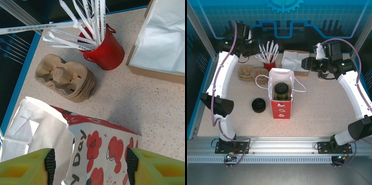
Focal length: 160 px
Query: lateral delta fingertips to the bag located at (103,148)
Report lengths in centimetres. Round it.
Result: right by 2
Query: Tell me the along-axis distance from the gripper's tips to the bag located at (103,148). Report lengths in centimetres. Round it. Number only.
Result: 11
